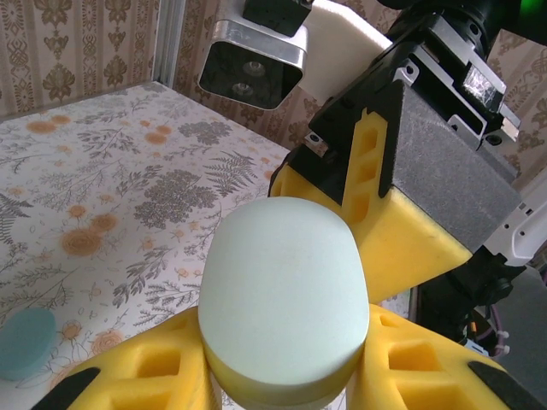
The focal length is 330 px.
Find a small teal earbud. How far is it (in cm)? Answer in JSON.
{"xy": [26, 342], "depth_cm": 29.1}
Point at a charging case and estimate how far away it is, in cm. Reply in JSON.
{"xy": [286, 299], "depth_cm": 7.2}
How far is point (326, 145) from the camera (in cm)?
18.6
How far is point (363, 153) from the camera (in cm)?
11.5
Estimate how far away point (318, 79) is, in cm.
16.3
